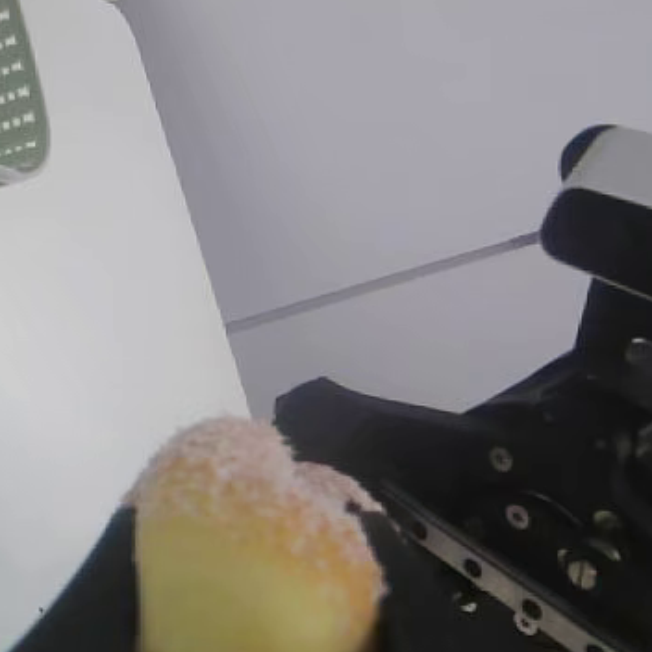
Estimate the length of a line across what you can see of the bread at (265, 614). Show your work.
Physical span ≈ 2.4 cm
Edges: (140, 618), (376, 612)
Span in pixels = √((376 − 140)² + (618 − 612)²) = 236 px
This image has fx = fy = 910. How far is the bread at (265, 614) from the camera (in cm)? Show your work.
Distance from the camera = focal length × physical span / span in pixels = 910 × 2.4 / 236 = 9.3 cm
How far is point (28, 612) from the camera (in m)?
0.430
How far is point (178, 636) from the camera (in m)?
0.089
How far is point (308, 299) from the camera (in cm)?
93.0
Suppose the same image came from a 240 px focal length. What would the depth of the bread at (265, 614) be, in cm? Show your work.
Distance from the camera = focal length × physical span / span in pixels = 240 × 2.4 / 236 = 2.4 cm
